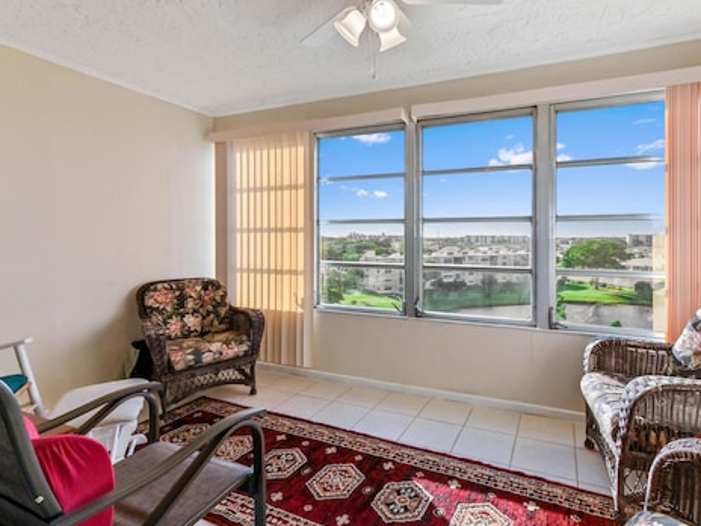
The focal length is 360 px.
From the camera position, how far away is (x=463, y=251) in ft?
9.45

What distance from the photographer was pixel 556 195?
2.47 m

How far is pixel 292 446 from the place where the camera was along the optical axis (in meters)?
2.41

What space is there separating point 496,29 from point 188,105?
298cm

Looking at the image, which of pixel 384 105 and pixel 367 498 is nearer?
pixel 367 498

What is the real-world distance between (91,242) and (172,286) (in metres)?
0.67

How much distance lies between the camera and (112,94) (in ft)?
10.6

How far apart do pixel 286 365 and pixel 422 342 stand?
1413mm

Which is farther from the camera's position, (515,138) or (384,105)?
(384,105)

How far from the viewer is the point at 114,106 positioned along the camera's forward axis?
3.25 m

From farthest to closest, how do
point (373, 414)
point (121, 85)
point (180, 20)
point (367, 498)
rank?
point (121, 85)
point (373, 414)
point (180, 20)
point (367, 498)

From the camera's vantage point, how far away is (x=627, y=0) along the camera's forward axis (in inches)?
67.3

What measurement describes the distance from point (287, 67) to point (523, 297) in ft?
8.37

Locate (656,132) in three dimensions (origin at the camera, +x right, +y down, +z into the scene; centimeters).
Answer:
(208, -89, 213)

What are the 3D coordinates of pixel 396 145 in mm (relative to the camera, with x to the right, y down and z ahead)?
(434, -1040, 3103)

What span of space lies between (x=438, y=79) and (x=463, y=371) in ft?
7.77

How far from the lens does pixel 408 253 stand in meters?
3.06

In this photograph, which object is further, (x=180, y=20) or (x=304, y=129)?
(x=304, y=129)

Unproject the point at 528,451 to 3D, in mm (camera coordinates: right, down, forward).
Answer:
(1110, 1150, 2146)

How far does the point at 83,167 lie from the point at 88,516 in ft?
9.38

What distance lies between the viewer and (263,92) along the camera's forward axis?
3.39 metres

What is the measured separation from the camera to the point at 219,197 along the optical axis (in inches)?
158

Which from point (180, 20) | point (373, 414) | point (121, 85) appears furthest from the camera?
point (121, 85)
